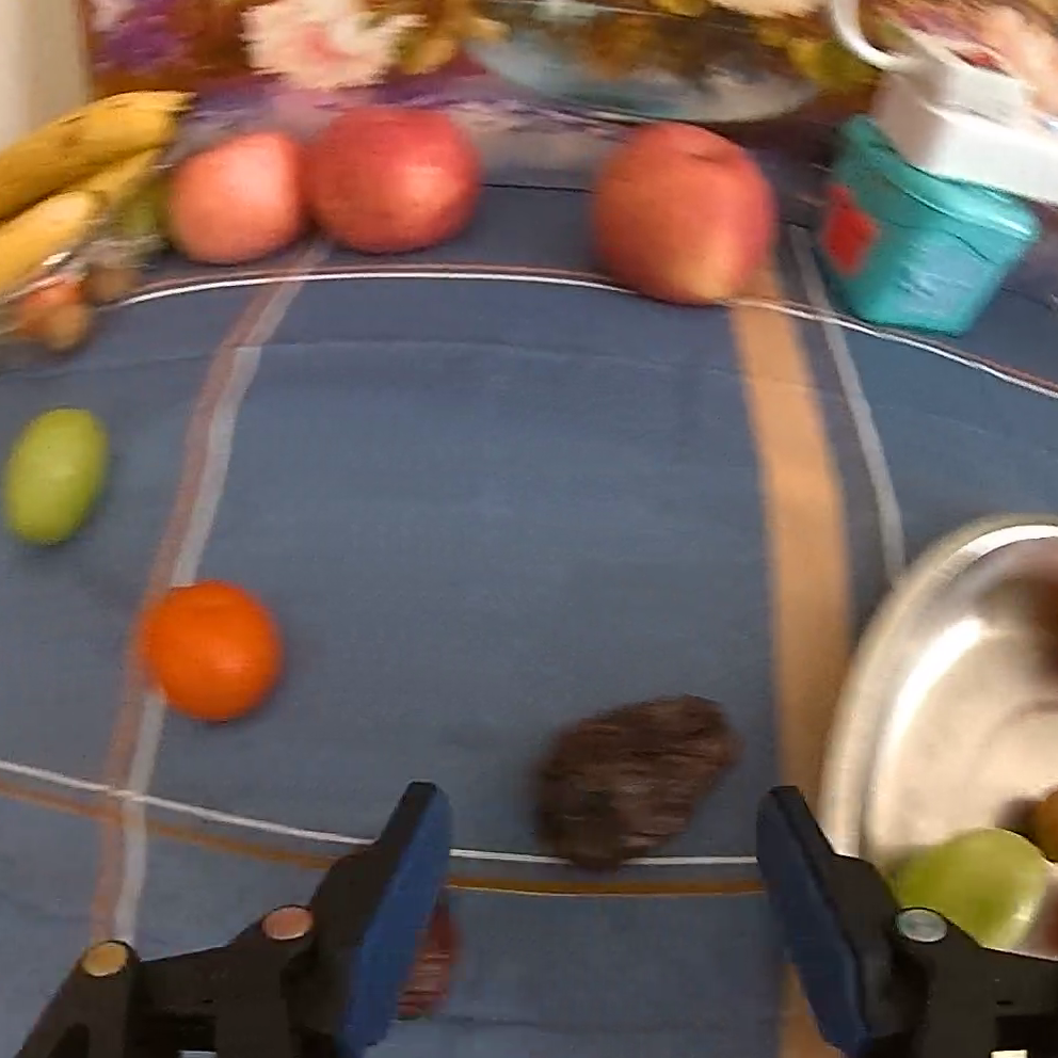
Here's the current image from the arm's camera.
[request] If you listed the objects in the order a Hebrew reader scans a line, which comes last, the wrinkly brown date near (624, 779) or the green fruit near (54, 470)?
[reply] the green fruit
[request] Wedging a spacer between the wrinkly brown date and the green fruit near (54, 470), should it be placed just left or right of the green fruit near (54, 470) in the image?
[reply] right
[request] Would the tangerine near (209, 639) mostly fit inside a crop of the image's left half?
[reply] yes
